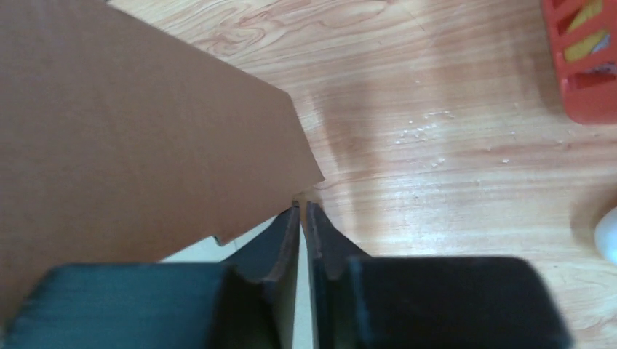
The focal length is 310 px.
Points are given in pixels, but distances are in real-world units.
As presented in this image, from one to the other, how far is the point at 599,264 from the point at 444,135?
112mm

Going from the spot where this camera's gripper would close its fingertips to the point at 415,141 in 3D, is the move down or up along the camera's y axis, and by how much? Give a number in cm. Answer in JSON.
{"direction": "up", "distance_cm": 3.8}

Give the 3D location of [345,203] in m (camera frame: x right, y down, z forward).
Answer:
(0.027, 0.021, 0.208)

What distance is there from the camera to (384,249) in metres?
0.203

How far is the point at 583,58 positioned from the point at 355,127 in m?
0.118

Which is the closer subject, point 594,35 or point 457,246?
point 594,35

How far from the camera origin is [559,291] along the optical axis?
18.1cm

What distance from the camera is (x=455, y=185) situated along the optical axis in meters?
0.193

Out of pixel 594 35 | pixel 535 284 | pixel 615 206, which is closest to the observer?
pixel 535 284

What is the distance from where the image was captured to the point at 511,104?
7.31 inches

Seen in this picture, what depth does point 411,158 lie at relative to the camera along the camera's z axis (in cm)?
19.9

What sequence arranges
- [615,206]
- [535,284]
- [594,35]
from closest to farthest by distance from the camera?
[535,284], [594,35], [615,206]

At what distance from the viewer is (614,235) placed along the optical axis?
0.524 feet

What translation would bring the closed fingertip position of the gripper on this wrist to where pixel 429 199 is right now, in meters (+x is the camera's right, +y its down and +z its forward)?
(0.084, -0.001, 0.047)

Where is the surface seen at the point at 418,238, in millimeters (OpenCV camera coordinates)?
(72, 42, 198)

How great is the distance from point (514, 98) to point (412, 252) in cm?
11.2

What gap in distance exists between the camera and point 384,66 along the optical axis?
20.2cm

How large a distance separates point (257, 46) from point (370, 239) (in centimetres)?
15.5

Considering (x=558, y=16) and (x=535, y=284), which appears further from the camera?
(x=558, y=16)

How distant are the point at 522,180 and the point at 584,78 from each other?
6.1cm

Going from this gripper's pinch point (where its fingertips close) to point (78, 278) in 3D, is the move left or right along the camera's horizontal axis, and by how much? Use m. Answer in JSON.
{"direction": "left", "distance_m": 0.019}

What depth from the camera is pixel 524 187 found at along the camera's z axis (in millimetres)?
185

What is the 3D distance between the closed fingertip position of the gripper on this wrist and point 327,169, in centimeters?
6.8

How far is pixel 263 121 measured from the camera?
0.158 meters

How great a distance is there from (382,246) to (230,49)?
174 mm

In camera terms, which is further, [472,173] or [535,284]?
[472,173]

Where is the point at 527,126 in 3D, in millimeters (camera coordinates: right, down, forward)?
(132, -28, 184)
